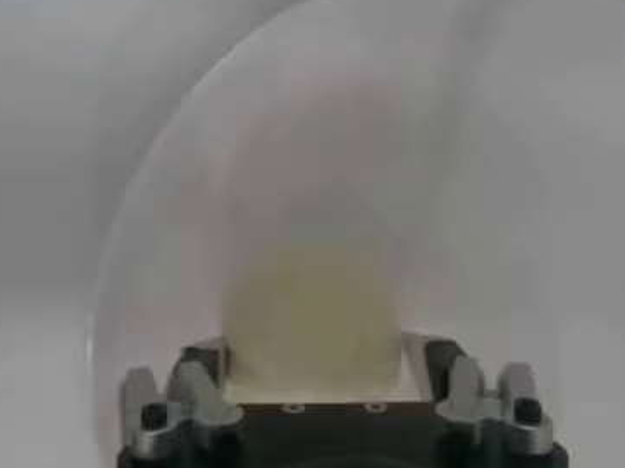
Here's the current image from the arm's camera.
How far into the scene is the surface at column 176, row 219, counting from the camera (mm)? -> 227 millimetres
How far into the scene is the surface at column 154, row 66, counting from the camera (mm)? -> 227 millimetres
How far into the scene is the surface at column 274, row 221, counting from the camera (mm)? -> 236 millimetres
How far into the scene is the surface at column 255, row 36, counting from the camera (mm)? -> 226 millimetres
